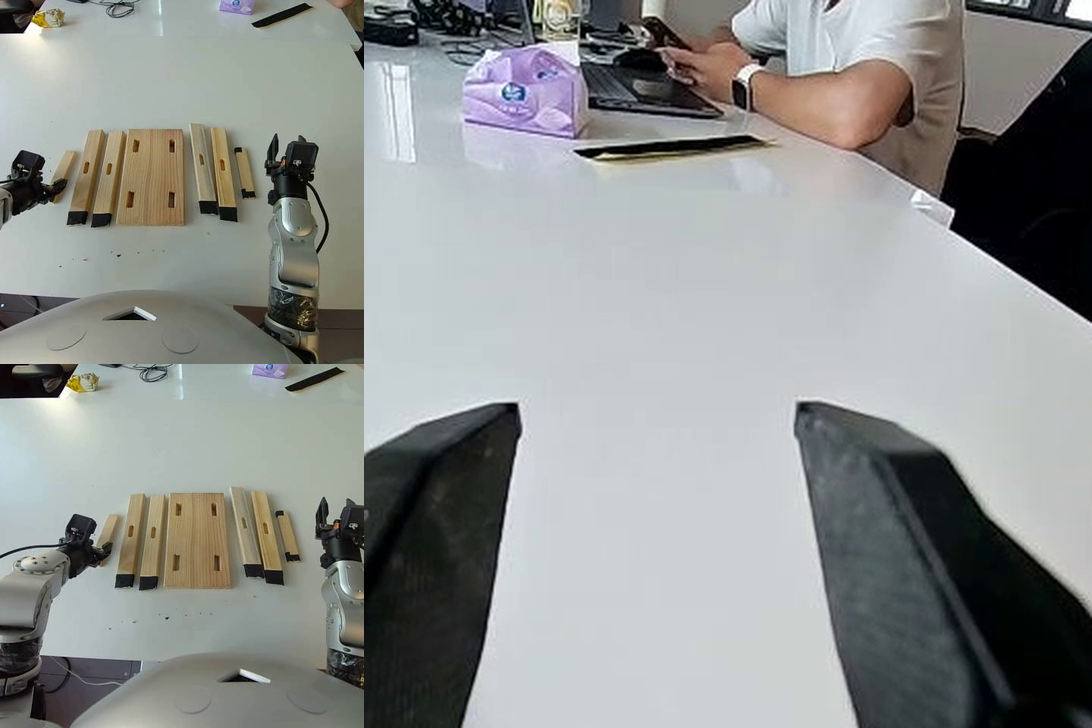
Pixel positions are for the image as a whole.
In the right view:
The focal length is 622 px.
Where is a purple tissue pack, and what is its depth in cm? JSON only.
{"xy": [525, 87], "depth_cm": 61.1}
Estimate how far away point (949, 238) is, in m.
0.53
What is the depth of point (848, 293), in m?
0.40
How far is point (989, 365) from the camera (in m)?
0.34
